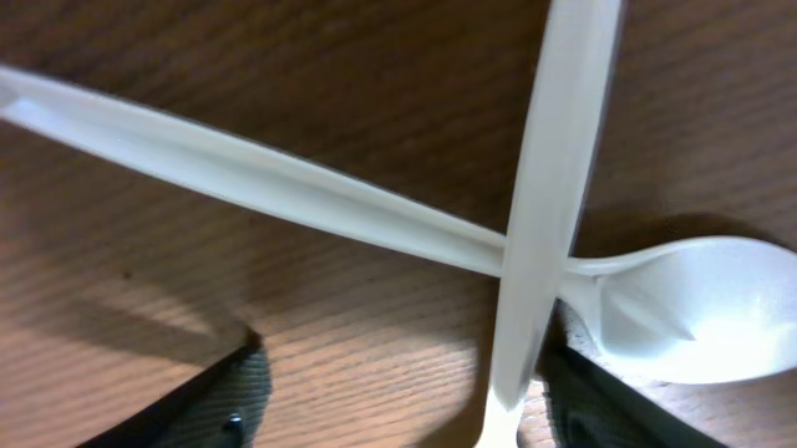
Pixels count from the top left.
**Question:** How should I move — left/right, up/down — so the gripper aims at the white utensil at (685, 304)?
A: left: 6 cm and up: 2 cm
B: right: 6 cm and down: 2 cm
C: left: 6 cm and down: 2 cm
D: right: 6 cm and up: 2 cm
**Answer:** D

